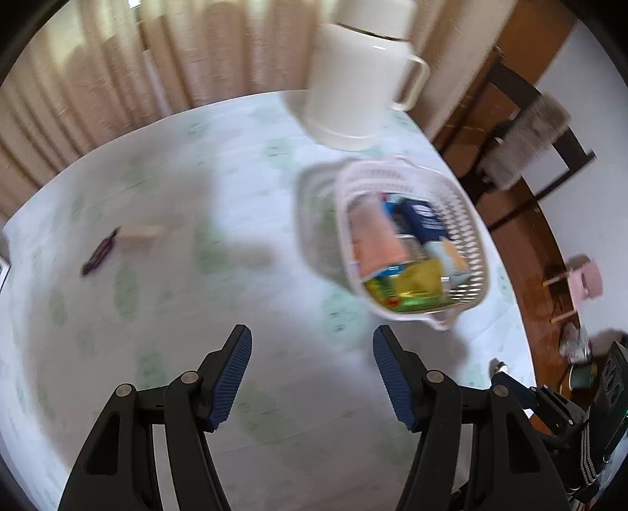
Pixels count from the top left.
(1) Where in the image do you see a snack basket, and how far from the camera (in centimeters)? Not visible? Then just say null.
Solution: column 463, row 219, 24.0 centimeters
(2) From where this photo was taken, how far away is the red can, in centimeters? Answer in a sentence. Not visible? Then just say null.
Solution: null
